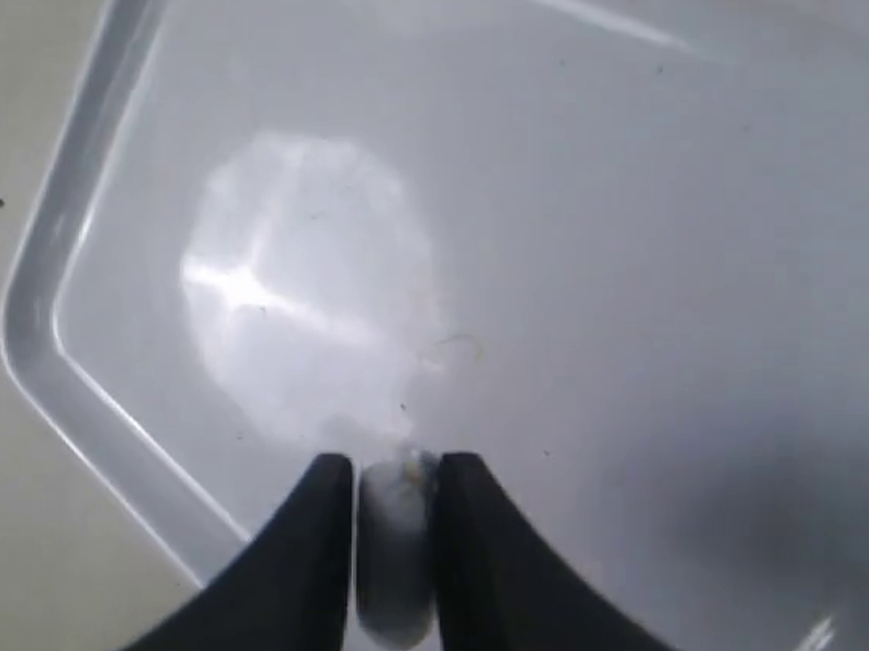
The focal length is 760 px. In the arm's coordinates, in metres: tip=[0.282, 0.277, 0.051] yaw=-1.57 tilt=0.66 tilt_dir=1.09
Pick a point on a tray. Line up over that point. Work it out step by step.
Tray: at (559, 222)
Spot straight below the gripper: (535, 440)
Offset right in the image: about 0.003 m
Offset up in the image: about 0.047 m
Image right, in the arm's axes = (cos(yaw), sin(yaw)) = (cos(-1.57), sin(-1.57)) = (0.001, -1.000)
Image up, in the arm's axes = (-sin(yaw), cos(yaw)) = (1.000, 0.001)
Move = offset right * image right + offset up * image up = 0.003 * (0.001, -1.000) + 0.047 * (1.000, 0.001) = (0.047, -0.003) m
Target = tip + move = (0.282, 0.277) + (0.047, -0.003) = (0.329, 0.274) m
Distance to move = sqrt(0.047^2 + (-0.003)^2) = 0.047 m
Lined up to begin with (within 0.02 m)? 0.047 >= 0.02, so no
